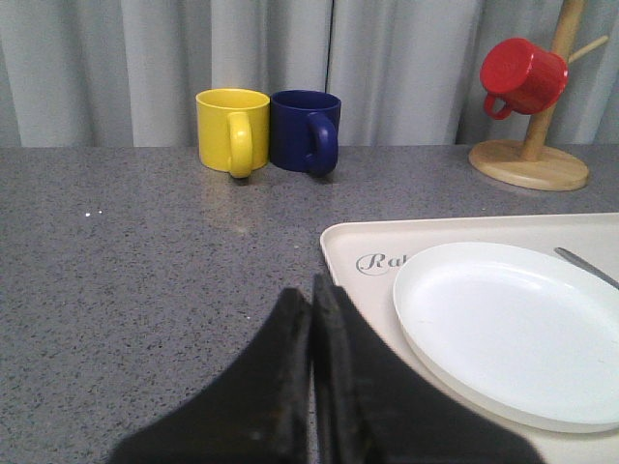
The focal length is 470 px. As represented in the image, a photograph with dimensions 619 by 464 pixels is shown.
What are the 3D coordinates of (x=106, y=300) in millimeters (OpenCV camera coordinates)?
(-154, 68, 361)

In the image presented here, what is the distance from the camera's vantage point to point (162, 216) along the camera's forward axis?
47.8 cm

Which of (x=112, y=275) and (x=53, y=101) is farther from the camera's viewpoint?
(x=53, y=101)

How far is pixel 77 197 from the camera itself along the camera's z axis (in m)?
0.504

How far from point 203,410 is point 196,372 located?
256 millimetres

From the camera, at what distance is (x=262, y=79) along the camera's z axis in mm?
640

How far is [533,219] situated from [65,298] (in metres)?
0.439

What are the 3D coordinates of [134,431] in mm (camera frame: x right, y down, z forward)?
(-98, 123, 266)

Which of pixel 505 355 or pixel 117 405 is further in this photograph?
pixel 505 355

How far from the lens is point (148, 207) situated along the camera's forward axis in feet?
1.615

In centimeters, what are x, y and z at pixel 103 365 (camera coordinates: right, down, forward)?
(-13.3, 9.9, 30.6)

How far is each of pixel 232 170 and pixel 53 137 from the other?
0.260m

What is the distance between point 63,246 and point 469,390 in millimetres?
350

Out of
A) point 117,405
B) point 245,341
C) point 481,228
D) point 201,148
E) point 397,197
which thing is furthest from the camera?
point 201,148

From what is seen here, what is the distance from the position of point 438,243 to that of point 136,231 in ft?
0.945

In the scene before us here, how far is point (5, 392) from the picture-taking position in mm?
284

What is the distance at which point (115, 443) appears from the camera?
258mm

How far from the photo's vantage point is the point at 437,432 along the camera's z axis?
0.199ft

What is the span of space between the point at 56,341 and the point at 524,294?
0.354m

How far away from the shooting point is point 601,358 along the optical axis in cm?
33.1

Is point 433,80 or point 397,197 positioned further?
point 433,80

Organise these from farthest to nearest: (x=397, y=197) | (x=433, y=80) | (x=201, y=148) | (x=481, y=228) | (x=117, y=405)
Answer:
(x=433, y=80) → (x=201, y=148) → (x=397, y=197) → (x=481, y=228) → (x=117, y=405)

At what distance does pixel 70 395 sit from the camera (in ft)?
0.934
